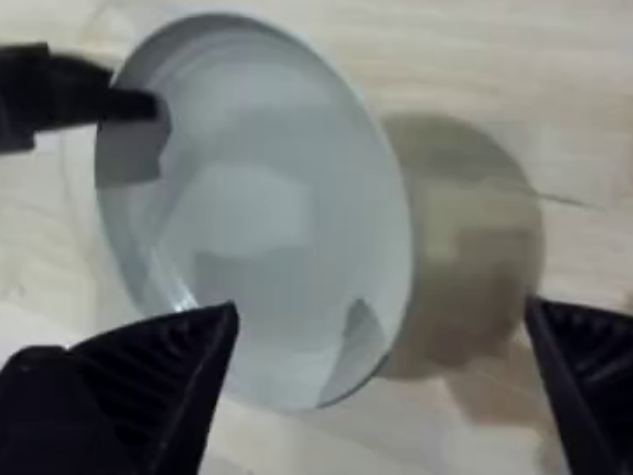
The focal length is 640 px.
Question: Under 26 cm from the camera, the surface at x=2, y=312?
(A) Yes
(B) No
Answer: B

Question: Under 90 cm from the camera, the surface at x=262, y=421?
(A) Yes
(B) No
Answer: A

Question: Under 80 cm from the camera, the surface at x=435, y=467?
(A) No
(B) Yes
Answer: B

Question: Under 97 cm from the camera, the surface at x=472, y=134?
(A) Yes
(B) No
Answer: A

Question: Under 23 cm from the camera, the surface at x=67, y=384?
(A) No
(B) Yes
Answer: B

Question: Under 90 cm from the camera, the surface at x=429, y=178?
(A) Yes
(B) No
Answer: A

